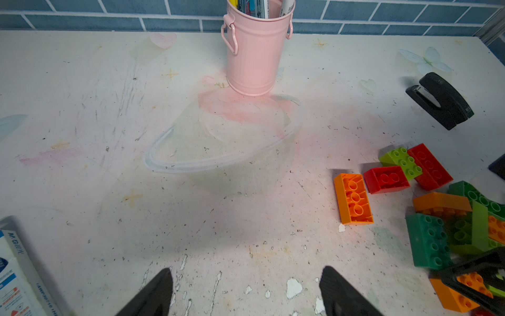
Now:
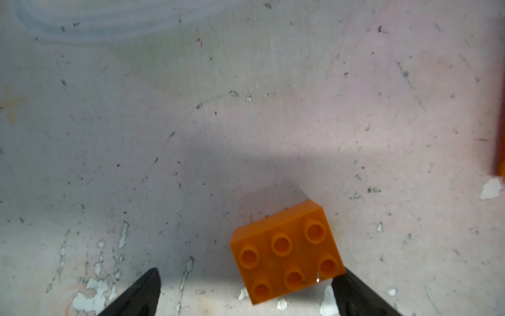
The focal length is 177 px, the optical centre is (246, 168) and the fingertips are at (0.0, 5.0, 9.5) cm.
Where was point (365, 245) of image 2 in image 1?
[301, 256]
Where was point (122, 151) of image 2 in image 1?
[188, 217]
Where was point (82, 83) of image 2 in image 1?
[171, 188]
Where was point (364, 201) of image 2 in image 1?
[296, 236]
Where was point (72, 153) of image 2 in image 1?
[161, 219]
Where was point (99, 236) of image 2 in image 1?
[169, 264]
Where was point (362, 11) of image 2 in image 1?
[283, 166]
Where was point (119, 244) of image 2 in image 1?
[180, 267]
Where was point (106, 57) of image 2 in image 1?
[184, 178]
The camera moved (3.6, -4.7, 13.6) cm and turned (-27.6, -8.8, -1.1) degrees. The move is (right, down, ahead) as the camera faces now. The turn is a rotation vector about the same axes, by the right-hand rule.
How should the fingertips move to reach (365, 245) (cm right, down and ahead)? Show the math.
In image 1: (301, 256)
Lens distortion: small
Corrected for the turn = (301, 256) rotated by (27.6, 8.8, 1.1) degrees = (324, 168)
Parallax in y = 168 - 245 = -77 px
Pixels from centre = 168 - 168 = 0 px
Depth = (focal length · move down - pixels from centre · move ahead) / parallax = (177 · (-4.7) - 0 · 13.6) / (-77) = (-831.9 - 0) / (-77) = -831.9 / (-77) = 10.8 cm
Right of the camera ≈ 7.3 cm
Down from the camera ≈ 4.4 cm
From the fingertips = (right, down, depth) - fingertips = (7.3, 4.4, 10.8) - (0.0, 5.0, 9.5) = (7.3, -0.6, 1.3) cm
Would the fingertips close on that exact spot? no
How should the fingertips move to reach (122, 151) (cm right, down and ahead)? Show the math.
In image 1: (188, 217)
Lens distortion: small
Corrected for the turn = (188, 217) rotated by (27.6, 8.8, 1.1) degrees = (218, 129)
Parallax in x = 218 - 122 = 96 px
Pixels from centre = 218 - 246 = -28 px
Depth = (focal length · move right - pixels from centre · move ahead) / parallax = (177 · 3.6 - (-28) · 13.6) / 96 = (637.2 - (-380.8)) / 96 = 1018 / 96 = 10.6 cm
Right of the camera = (x - centre x) · depth / focal length = (122 - 246) · 10.6 / 177 = -7.4 cm
Down from the camera = (y - centre y) · depth / focal length = (151 - 168) · 10.6 / 177 = -1.0 cm
From the fingertips = (right, down, depth) - fingertips = (-7.4, -1.0, 10.6) - (0.0, 5.0, 9.5) = (-7.4, -6.0, 1.1) cm
Would the fingertips close on that exact spot? no
